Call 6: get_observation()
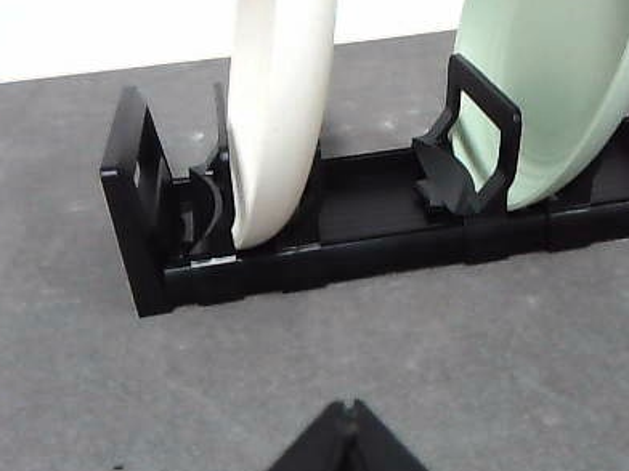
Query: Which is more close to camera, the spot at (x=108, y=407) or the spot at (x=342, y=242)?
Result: The spot at (x=108, y=407).
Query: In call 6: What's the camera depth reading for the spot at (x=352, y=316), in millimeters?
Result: 345 millimetres.
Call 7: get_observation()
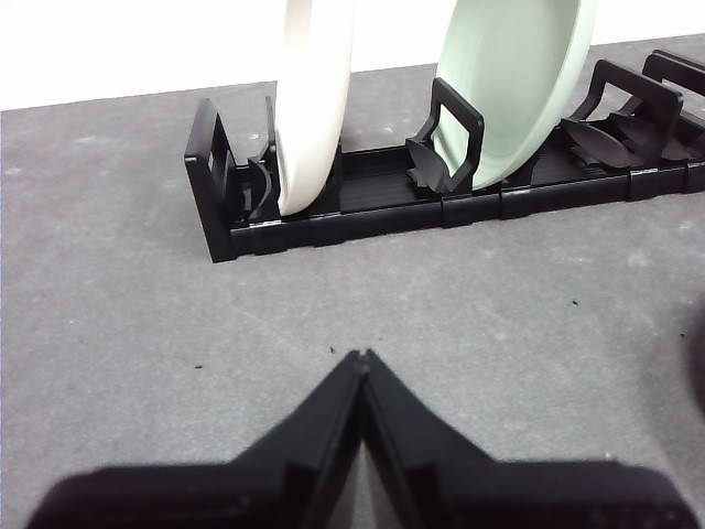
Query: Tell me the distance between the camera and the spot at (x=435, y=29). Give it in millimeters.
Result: 702 millimetres.
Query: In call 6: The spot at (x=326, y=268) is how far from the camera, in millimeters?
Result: 366 millimetres.
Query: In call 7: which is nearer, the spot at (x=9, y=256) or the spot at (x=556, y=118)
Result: The spot at (x=556, y=118).
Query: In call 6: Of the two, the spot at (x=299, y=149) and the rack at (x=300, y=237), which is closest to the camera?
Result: The spot at (x=299, y=149).
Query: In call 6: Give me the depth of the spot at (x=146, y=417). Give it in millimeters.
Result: 299 millimetres.
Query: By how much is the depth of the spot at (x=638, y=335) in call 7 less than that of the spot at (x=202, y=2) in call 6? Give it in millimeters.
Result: 445 millimetres.
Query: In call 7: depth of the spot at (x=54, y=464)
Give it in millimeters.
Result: 228 millimetres.
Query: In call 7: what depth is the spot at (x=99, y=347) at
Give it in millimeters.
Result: 289 millimetres.
